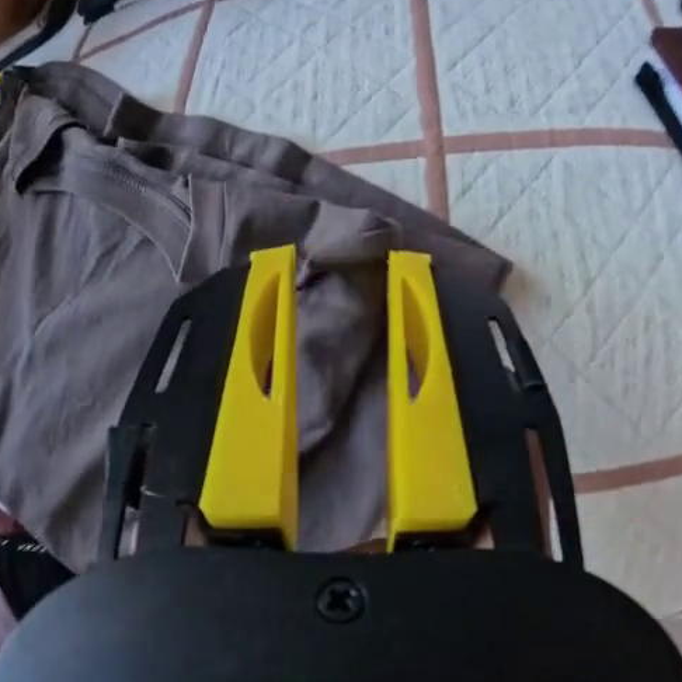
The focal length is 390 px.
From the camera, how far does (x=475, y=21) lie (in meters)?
0.206

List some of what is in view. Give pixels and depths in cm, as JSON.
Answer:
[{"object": "quilted bed", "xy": [518, 41], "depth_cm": 19.9}]

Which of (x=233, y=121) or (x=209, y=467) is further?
(x=233, y=121)

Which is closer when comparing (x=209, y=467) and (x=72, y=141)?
(x=209, y=467)

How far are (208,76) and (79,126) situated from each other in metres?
0.116

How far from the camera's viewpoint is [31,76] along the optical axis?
12.16 inches

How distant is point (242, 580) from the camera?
0.162 feet

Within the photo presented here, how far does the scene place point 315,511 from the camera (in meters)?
0.215

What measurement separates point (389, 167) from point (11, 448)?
14.87 inches

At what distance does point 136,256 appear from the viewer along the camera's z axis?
0.242 m

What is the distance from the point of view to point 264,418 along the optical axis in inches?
2.96

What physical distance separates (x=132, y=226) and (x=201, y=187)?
2.51 inches

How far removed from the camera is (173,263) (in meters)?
0.230

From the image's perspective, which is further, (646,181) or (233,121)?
(233,121)

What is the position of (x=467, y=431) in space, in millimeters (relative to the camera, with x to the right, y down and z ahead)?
(24, 18, 73)

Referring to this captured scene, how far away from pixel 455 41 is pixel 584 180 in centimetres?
12.8

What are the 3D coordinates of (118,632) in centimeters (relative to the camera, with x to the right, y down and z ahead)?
(-3.1, 4.1, 4.2)

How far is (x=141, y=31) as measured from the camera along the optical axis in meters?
0.283
